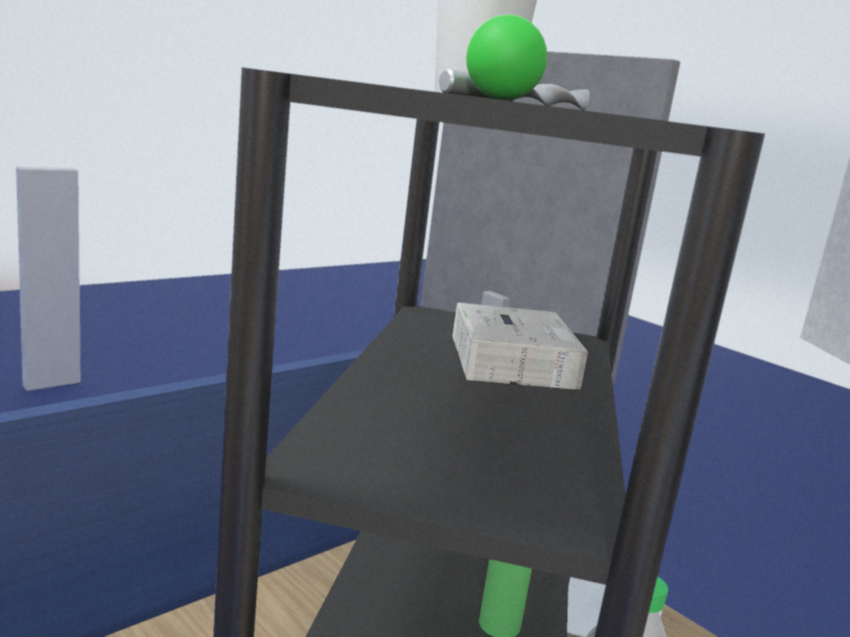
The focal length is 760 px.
- Guess how far the cylinder located at x=504, y=599 is from the lens. Report lengths in inches. A rough figure will do. Use a full sentence.
- The z-distance from the camera to the cylinder located at x=504, y=599 is 19 inches.
- How far away does point x=571, y=583 sit from the point where this was shot in inches? A rough figure will do. Tell me briefly.
- The camera is separated from point x=571, y=583 by 33 inches.
- Are the camera and the ball located at x=506, y=57 more than 7.7 inches apart? True or false?
- True.
- What's the camera's distance to point x=585, y=179 in inches? A rough figure will do. Tell me briefly.
- Point x=585, y=179 has a depth from the camera of 94 inches.
- depth from camera for point x=427, y=139
Report lengths in inches. A rough figure will do. Use a full sentence.
- From the viewpoint of this photo, point x=427, y=139 is 23 inches away.
- Estimate the camera's range to the box located at x=518, y=347. Report lengths in inches. A rough figure will do. Use a full sentence.
- The distance from the camera to the box located at x=518, y=347 is 18 inches.
- If I'm looking through this camera, how far away is point x=617, y=136 in inches? A rough figure will do. Tell me briefly.
- Along the camera's viewing axis, point x=617, y=136 is 10 inches out.
- For point x=437, y=311 and point x=678, y=458, which is farther from the camera? Use a full sentence.
- In terms of distance to the camera, between point x=437, y=311 and point x=678, y=458 the larger belongs to point x=437, y=311.
